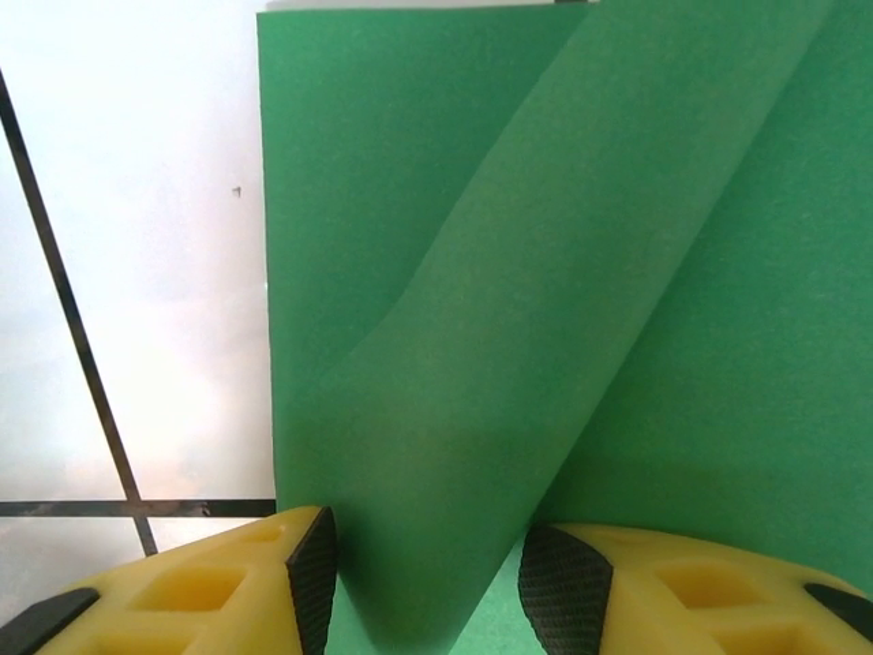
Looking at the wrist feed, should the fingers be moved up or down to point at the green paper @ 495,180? up
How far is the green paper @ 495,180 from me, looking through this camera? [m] 0.065 m
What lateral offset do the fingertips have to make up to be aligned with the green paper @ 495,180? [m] right: 0.005 m
